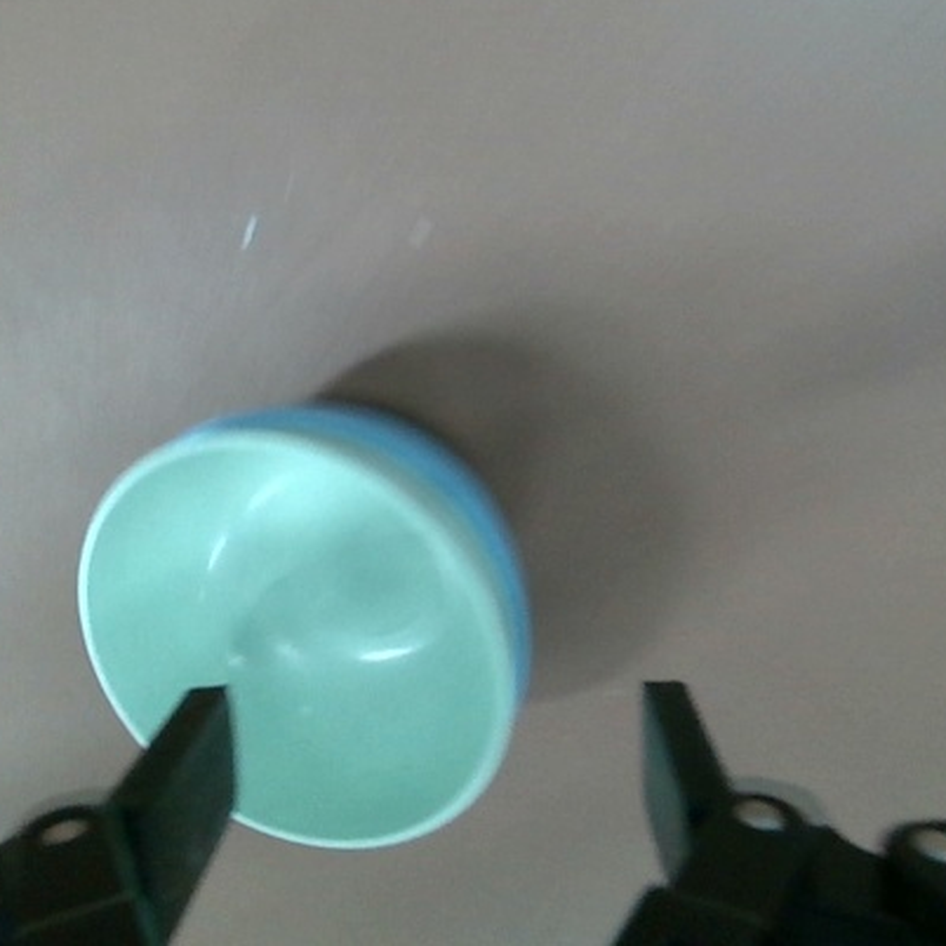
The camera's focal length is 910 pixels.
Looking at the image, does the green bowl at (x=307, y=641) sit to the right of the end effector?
No
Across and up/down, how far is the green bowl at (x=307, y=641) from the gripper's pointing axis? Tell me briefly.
It's 48 millimeters to the left and 35 millimeters down.
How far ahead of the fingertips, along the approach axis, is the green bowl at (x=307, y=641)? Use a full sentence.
The gripper's remaining advance to be level with the green bowl at (x=307, y=641) is 121 millimeters.
